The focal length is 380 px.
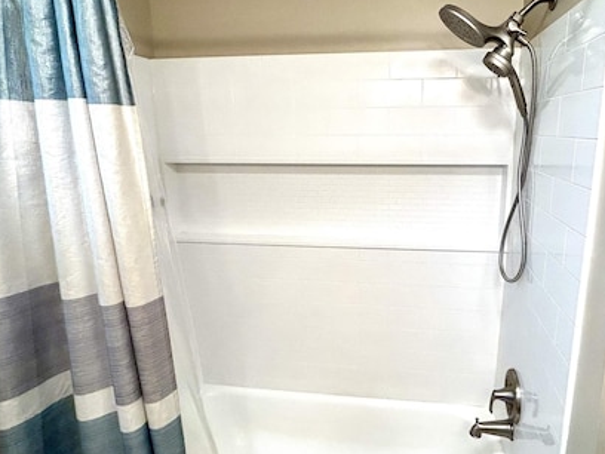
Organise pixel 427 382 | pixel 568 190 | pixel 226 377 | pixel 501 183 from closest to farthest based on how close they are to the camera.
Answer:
pixel 568 190
pixel 501 183
pixel 427 382
pixel 226 377

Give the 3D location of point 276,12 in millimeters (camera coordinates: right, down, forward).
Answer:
(-86, -832, 1456)

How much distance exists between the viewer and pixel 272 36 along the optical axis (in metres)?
1.48

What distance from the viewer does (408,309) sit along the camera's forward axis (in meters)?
1.53

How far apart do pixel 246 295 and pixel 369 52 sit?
1135 millimetres

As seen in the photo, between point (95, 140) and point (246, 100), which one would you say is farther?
point (246, 100)

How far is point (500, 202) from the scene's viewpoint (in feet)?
4.46

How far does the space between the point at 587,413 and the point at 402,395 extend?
105 cm

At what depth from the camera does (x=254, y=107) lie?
1500 mm

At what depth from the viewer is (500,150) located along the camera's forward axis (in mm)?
1261

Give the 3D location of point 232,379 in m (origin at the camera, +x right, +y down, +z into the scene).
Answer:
(-0.30, 0.70, 1.89)

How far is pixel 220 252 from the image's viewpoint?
67.9 inches

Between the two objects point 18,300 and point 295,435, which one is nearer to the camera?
point 18,300

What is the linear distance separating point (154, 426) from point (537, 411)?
38.8 inches

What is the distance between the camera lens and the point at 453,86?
4.14ft

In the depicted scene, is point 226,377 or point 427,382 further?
point 226,377

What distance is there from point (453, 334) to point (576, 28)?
3.87ft

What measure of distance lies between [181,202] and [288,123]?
0.62m

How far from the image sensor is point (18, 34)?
949 mm

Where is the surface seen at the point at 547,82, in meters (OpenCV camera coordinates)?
(0.68, -0.40, 0.92)

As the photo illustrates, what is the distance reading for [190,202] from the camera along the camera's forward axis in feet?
5.78

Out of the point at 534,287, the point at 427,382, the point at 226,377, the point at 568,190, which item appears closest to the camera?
the point at 568,190

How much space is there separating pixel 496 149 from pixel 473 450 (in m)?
1.22
